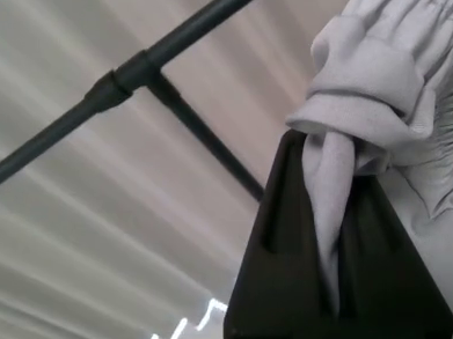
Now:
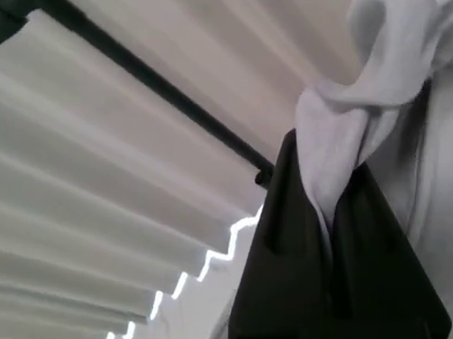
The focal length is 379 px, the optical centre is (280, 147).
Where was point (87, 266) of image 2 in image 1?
[92, 298]
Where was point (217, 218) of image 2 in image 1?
[226, 267]
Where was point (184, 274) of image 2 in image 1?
[184, 321]
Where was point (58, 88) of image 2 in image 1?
[109, 127]
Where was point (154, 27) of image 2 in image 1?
[206, 84]
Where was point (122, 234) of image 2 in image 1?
[133, 271]
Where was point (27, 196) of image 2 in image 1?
[55, 221]
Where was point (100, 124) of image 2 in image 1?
[138, 164]
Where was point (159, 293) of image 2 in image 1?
[155, 337]
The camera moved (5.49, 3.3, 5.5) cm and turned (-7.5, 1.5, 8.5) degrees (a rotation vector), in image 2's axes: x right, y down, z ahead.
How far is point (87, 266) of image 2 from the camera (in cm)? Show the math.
In image 1: (92, 298)
Lens distortion: small
Without the rotation = (92, 298) rotated by (7.5, -1.5, -8.5) degrees = (109, 270)
Parallax in x = 109 - 87 = 22 px
Pixels from centre = 109 - 280 = -171 px
Depth = (focal length × move right - pixels from centre × move ahead) / parallax = (379 × 5.49 - (-171) × 5.5) / 22 = (2080.71 - (-940.5)) / 22 = 3021.21 / 22 = 137.3 cm
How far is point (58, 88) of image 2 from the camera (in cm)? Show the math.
In image 1: (109, 127)
Lens distortion: small
Without the rotation = (109, 127) rotated by (7.5, -1.5, -8.5) degrees = (90, 103)
Parallax in x = 90 - 58 = 32 px
Pixels from centre = 90 - 280 = -190 px
Depth = (focal length × move right - pixels from centre × move ahead) / parallax = (379 × 5.49 - (-190) × 5.5) / 32 = (2080.71 - (-1045)) / 32 = 3125.71 / 32 = 97.7 cm
